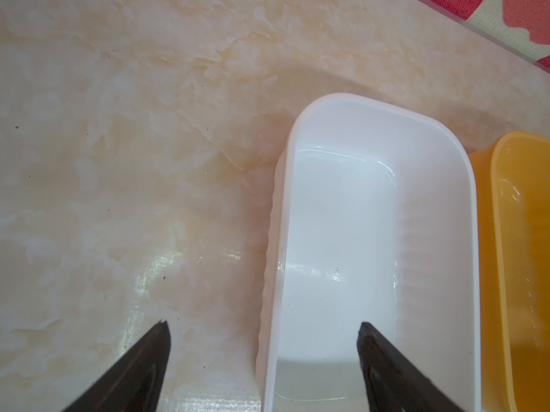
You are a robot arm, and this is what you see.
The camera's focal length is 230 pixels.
Operator: Along the gripper's forward direction, how far do the fingertips have left to the yellow tub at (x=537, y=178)? In cm, please.
Robot: 16.1
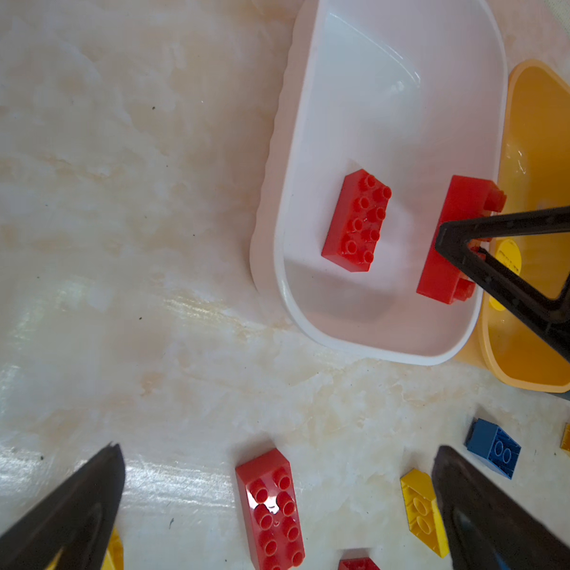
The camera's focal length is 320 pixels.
Operator: Along the gripper's forward direction, how far do the fingertips have left to the yellow tub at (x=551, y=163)? In cm, please.
Robot: 28.5
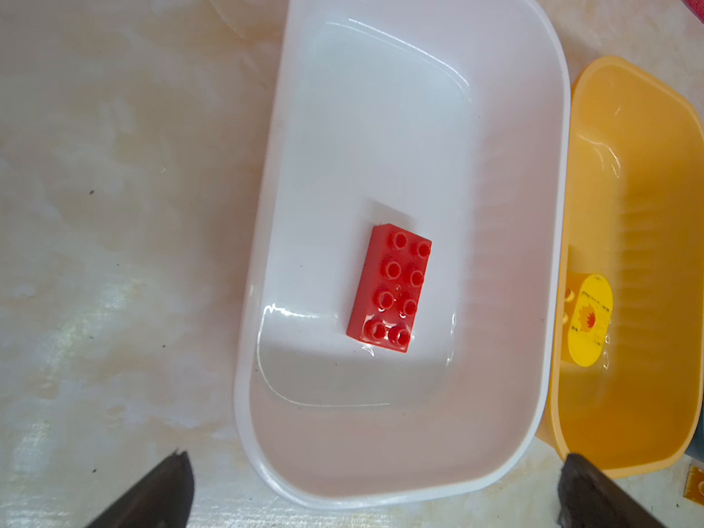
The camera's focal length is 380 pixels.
Operator: Along the gripper's forward direction, how far do the fingertips have left to the red lego at (x=396, y=261)? In cm, please.
Robot: 13.1
